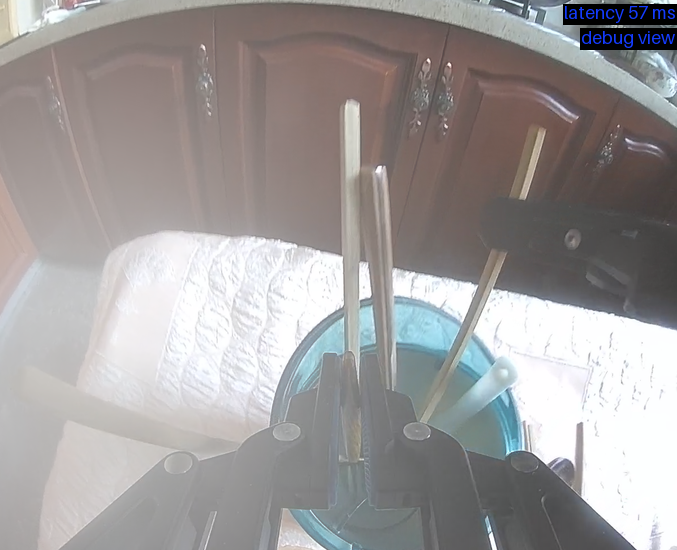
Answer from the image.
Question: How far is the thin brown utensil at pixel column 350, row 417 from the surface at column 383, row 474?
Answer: That's roughly 49 millimetres.

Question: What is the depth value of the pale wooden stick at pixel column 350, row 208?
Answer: Somewhere near 131 millimetres.

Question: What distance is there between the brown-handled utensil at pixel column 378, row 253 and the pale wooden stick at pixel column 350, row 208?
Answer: ~21 millimetres

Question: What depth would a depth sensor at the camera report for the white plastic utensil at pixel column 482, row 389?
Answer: It's 148 millimetres away.

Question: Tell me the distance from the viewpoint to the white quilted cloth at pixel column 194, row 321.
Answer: It's roughly 266 millimetres from the lens.

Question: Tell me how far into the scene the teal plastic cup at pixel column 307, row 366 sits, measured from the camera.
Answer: Around 144 millimetres.

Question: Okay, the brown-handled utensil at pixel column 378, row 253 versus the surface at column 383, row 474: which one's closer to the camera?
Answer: The surface at column 383, row 474 is the nearer one.

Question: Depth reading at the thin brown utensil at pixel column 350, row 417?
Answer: Estimated at 119 millimetres.

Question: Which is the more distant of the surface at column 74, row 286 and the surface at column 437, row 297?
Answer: the surface at column 74, row 286

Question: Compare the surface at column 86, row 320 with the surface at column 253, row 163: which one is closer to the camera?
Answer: I'd say the surface at column 253, row 163.

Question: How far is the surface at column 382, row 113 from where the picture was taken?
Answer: It's about 586 millimetres away.

